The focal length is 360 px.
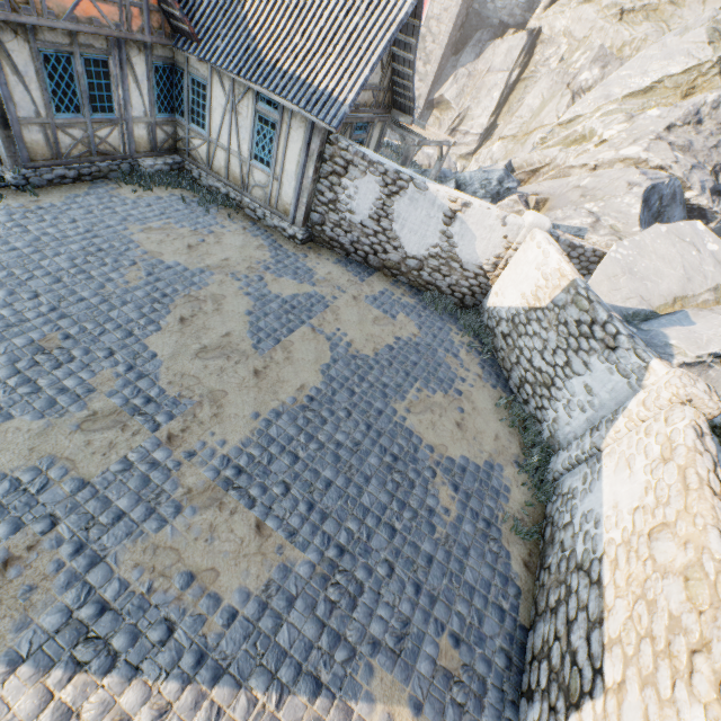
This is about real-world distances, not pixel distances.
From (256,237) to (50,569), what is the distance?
8.86 metres

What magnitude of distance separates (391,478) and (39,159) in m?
11.2

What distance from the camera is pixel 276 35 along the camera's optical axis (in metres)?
8.91

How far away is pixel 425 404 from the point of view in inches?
318

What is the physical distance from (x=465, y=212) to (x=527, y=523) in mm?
7721

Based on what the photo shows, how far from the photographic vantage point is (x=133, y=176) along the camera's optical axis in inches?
415

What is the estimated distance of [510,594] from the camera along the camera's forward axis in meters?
5.78

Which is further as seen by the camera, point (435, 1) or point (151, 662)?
point (435, 1)

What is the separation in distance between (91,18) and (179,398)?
28.2 feet

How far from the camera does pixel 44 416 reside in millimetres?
5391

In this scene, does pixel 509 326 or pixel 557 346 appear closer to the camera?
pixel 557 346

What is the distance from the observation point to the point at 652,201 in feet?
43.5

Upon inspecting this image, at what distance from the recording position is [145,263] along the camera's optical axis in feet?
27.5

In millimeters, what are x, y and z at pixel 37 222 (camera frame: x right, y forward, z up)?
(-7302, 8156, 3122)

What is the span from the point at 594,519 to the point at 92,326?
9.29 m

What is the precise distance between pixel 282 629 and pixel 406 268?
9528mm

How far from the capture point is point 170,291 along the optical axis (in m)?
8.00

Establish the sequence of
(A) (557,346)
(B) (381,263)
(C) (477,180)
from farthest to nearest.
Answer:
(C) (477,180) → (B) (381,263) → (A) (557,346)

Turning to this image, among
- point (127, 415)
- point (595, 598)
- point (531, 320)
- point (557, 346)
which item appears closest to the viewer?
point (595, 598)

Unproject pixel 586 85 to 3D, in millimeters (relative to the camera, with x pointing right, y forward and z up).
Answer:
(15370, 24531, 18743)

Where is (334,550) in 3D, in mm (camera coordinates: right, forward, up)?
(-396, 5391, -2839)

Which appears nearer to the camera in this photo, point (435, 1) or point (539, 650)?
point (539, 650)

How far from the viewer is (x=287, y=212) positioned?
10.9m
